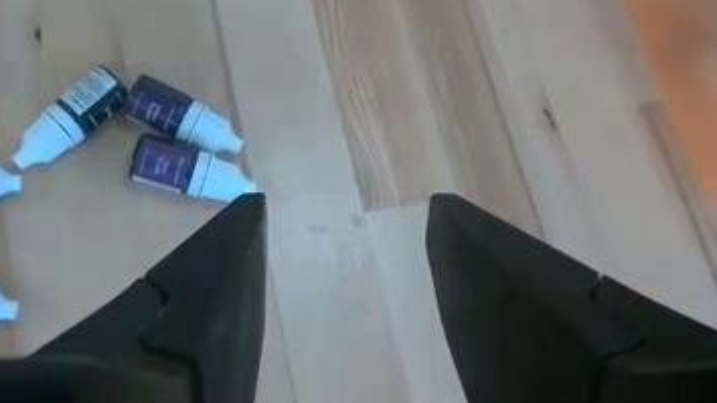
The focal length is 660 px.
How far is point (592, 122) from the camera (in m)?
0.314
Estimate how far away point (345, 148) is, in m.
0.283
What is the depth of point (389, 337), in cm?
25.7
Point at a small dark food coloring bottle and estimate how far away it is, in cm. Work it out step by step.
Position in the image: (165, 108)
Edges: (129, 92), (241, 148)
Apparent size = √((241 - 129)² + (148 - 92)²) = 125 px
Real size ≈ 4.9 cm
Distance from the camera = focal length · real size / apparent size = 660 · 4.9 / 125 = 25.9 cm
